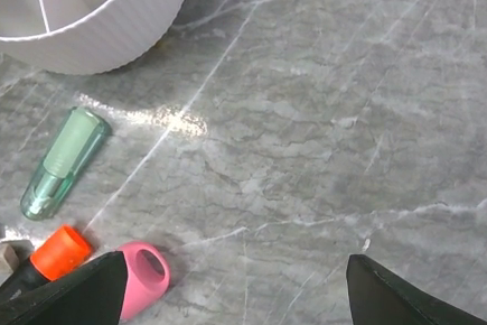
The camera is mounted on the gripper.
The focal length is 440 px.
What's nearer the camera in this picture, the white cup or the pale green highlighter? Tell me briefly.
The white cup is nearer.
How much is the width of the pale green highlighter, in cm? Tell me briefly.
About 2.5 cm, judging by the image.
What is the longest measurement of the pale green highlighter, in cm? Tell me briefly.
Best guess, 8.5 cm.
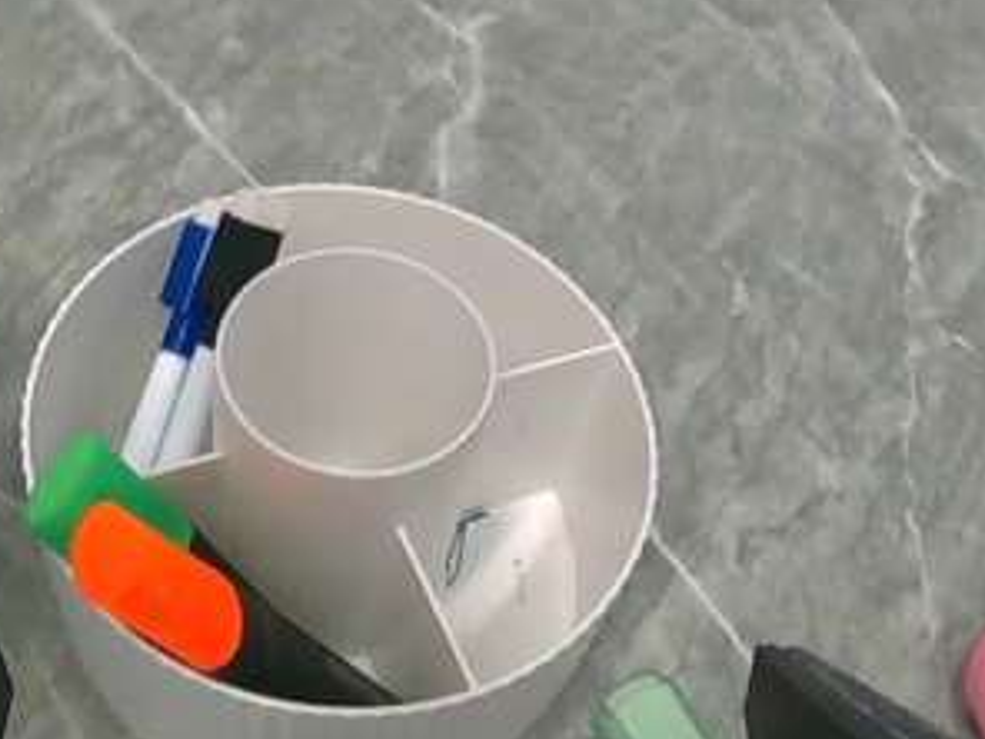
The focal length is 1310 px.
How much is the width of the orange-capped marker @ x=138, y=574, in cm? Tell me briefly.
About 1.8 cm, judging by the image.
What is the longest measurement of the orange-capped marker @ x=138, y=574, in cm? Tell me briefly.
Best guess, 3.9 cm.
